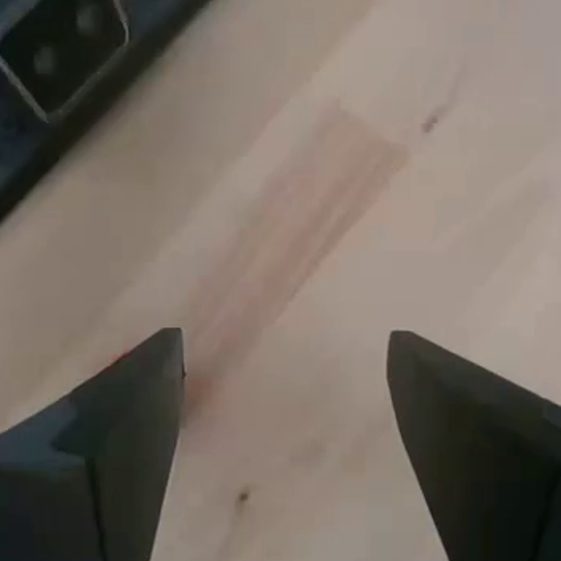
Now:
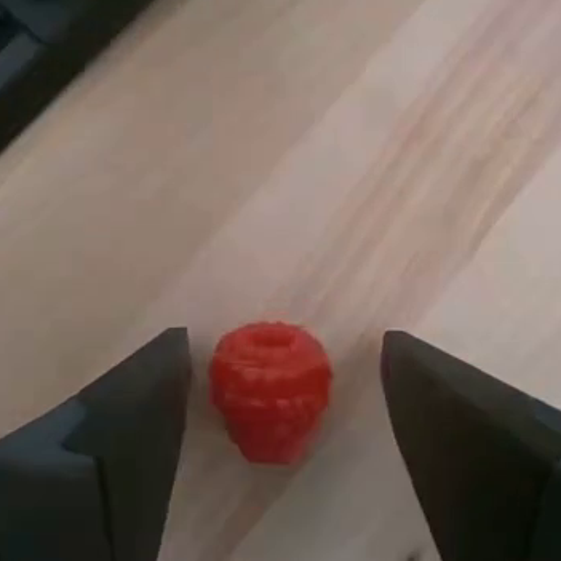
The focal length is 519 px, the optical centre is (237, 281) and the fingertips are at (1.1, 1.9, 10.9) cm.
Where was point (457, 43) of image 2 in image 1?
[286, 158]
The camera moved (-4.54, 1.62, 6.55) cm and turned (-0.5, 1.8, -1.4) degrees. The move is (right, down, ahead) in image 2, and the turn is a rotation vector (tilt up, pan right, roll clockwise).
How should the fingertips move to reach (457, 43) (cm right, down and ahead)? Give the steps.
Match in image 1: (286, 158)
Lens distortion: small
Without the rotation = (286, 158) rotated by (0.5, -1.8, 1.4) degrees = (273, 155)
Shift in x = 273 - 457 = -184 px
Pixels from centre = 273 - 237 = 36 px
Depth = (focal length * move right - pixels from centre * move ahead) / shift = (519 * (-4.54) - 36 * 6.55) / (-184) = (-2356.26 - 235.8) / (-184) = -2592.06 / (-184) = 14.1 cm
Right of the camera = (x - centre x) * depth / focal length = (457 - 237) * 14.1 / 519 = 6.0 cm
Down from the camera = (y - centre y) * depth / focal length = (43 - 281) * 14.1 / 519 = -6.5 cm
From the fingertips = (right, down, depth) - fingertips = (6.0, -6.5, 14.1) - (1.1, 1.9, 10.9) = (4.9, -8.4, 3.2) cm
Between the fingers? no
